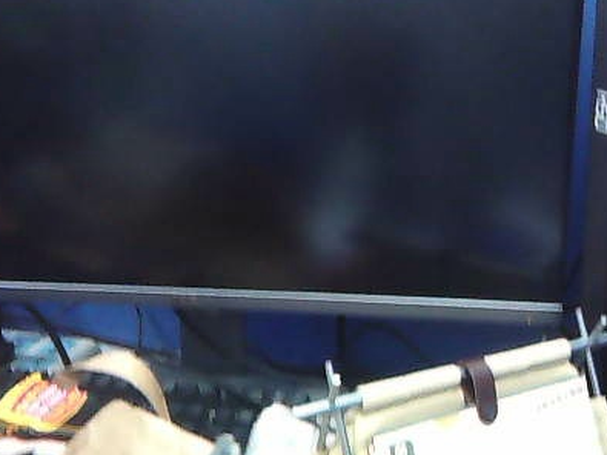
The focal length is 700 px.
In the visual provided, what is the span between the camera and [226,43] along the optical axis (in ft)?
1.784

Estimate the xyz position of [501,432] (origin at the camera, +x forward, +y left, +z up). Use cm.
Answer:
(45.4, -12.5, -12.9)

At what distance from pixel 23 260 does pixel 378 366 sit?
33.8cm

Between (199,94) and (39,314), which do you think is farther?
(39,314)

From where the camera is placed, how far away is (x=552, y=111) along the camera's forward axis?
1.729ft

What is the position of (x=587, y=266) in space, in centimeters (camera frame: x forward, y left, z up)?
(51.5, -20.7, -2.8)

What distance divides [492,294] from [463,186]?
0.092 m

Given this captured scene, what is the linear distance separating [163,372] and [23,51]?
32.0 cm

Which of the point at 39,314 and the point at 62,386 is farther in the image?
the point at 39,314

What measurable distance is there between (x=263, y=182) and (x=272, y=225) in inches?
1.46

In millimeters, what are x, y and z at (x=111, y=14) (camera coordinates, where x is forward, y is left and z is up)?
(548, 153, 170)

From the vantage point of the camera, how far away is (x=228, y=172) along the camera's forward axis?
0.572 meters

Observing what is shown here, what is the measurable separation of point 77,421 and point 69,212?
19.2cm

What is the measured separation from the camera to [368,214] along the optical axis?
1.864 ft

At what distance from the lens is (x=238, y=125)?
0.561 metres

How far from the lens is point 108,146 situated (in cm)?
57.8

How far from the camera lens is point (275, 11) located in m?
0.532

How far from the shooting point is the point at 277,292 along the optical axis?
0.595m

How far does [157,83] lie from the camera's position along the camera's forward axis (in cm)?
55.9

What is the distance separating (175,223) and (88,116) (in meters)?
0.114
